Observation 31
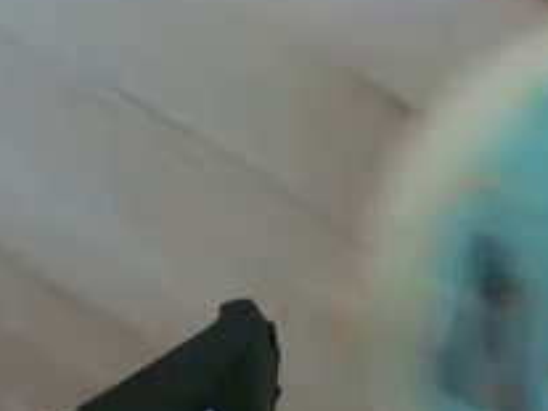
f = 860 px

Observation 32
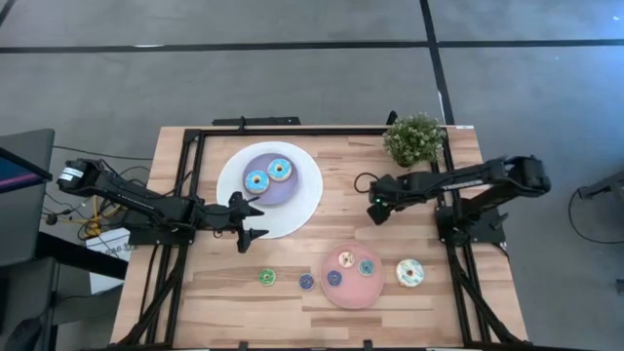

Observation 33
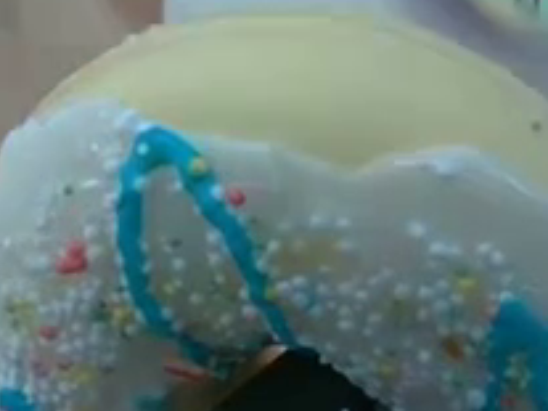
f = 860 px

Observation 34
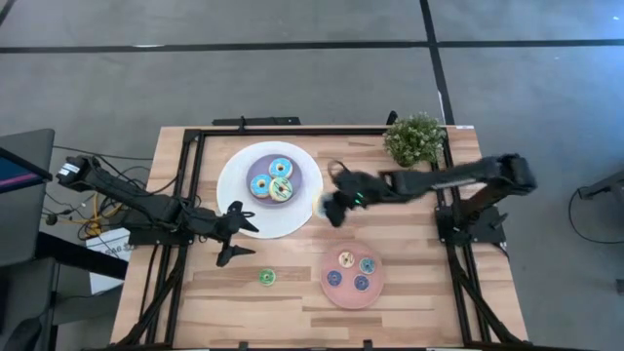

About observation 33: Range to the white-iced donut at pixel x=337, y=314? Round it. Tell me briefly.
That's 8 cm.
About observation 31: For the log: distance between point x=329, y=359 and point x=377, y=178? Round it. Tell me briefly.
Close to 3 cm.
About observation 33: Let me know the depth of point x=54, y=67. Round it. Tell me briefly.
It's 43 cm away.
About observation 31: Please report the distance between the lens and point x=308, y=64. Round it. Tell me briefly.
13 cm or so.
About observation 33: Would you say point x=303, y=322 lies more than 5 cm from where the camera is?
Yes
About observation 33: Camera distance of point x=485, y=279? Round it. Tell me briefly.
Close to 8 cm.
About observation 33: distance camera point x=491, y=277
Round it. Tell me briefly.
Approximately 8 cm.
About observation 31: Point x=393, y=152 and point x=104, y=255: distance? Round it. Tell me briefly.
The distance is about 5 cm.
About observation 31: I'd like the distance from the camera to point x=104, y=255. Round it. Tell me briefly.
I'd say 13 cm.
